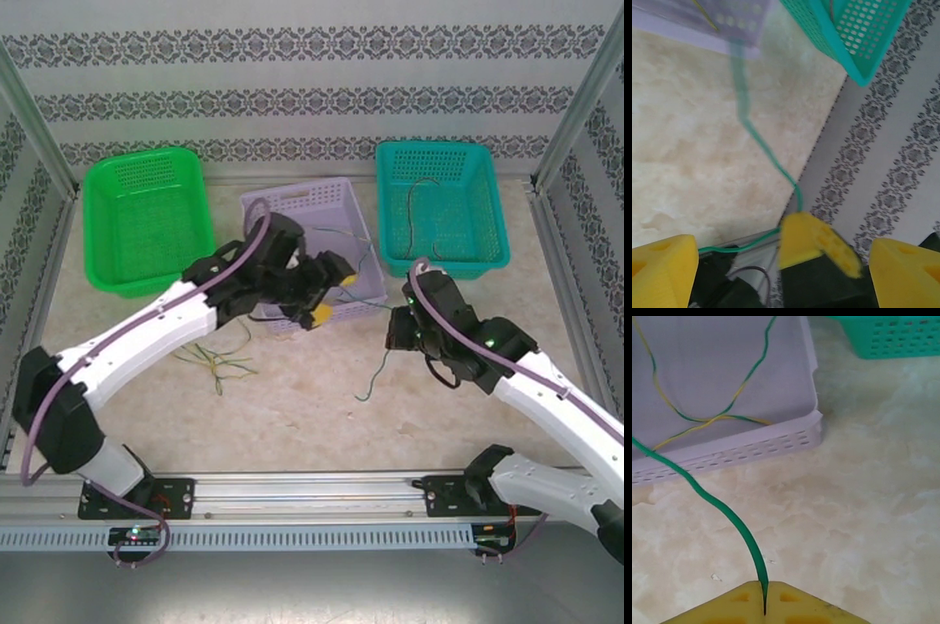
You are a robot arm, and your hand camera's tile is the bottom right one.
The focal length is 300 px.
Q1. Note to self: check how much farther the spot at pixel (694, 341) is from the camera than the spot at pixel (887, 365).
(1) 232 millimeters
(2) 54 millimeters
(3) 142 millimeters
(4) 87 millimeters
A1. 2

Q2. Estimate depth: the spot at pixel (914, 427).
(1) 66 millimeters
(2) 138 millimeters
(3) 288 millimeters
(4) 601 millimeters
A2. 3

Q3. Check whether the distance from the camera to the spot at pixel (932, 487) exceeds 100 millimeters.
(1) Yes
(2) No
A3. 1

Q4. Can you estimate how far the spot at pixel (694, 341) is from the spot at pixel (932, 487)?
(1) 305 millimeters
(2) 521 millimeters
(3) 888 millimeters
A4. 1

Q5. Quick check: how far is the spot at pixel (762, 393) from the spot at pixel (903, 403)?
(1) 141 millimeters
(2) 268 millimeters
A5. 1

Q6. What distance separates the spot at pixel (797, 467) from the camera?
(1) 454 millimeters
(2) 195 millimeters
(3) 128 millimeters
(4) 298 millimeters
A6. 4

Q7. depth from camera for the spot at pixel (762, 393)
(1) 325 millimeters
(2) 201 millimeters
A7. 1

